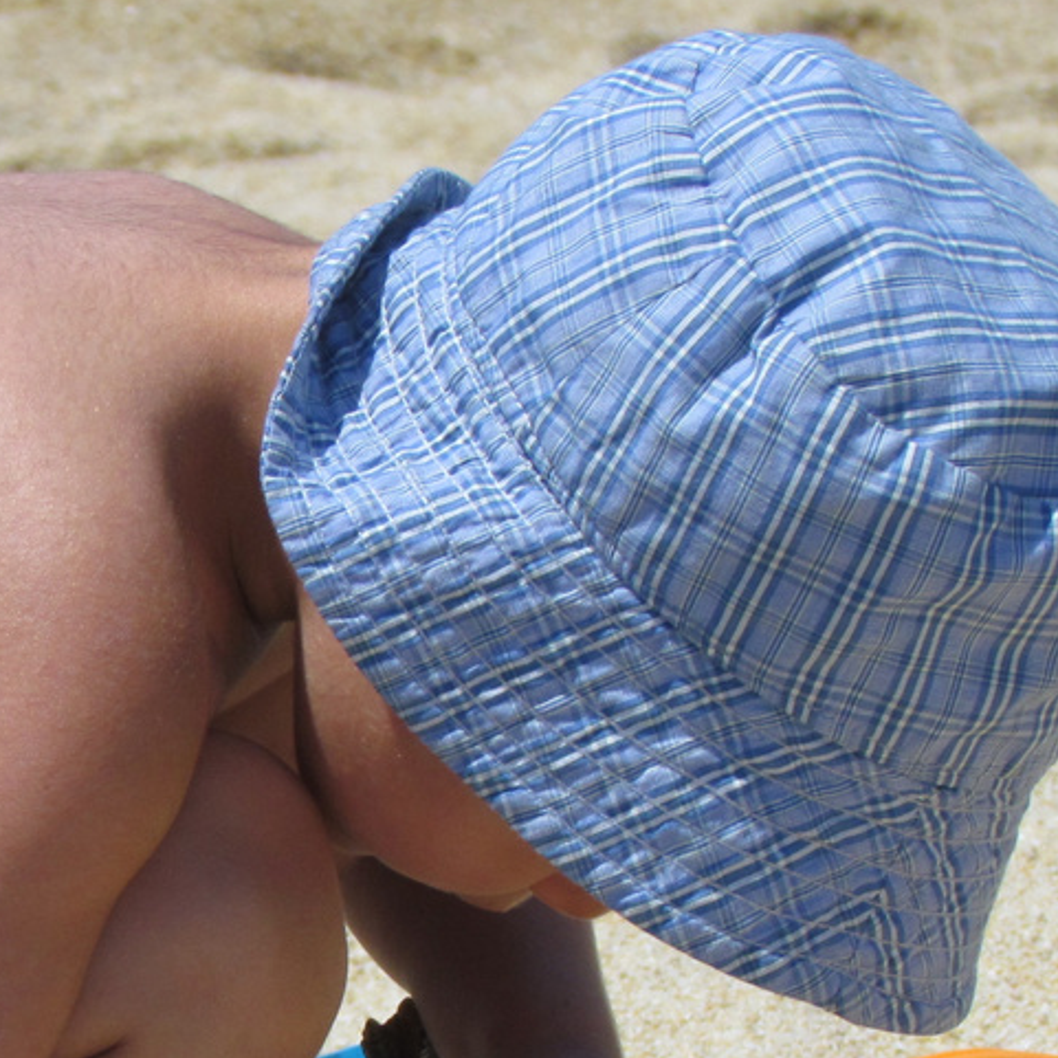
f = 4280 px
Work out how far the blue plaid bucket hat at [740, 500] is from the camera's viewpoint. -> The blue plaid bucket hat at [740, 500] sits about 0.948 metres away.
